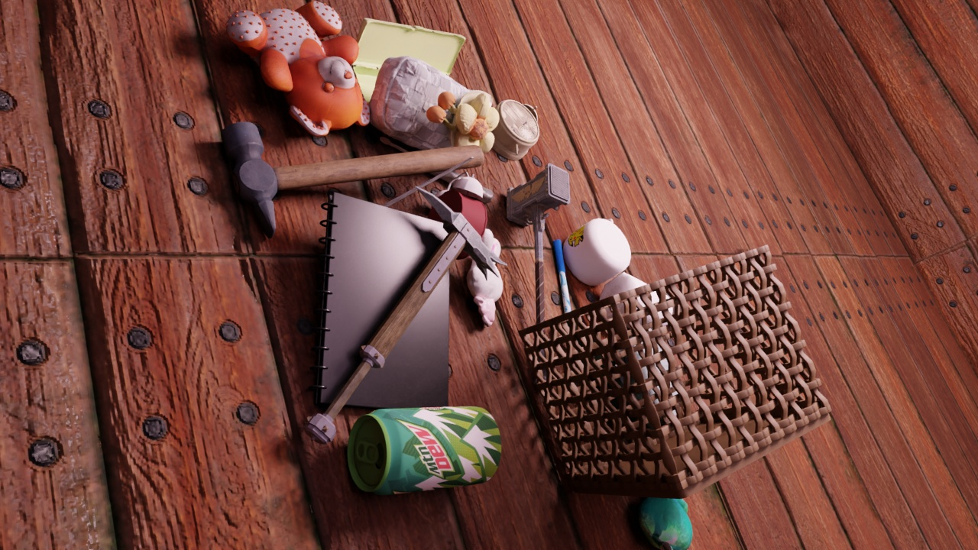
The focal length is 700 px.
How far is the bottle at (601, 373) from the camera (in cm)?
99.0
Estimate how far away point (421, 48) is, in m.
0.982
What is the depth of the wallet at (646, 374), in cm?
105.0
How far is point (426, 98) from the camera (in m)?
0.889
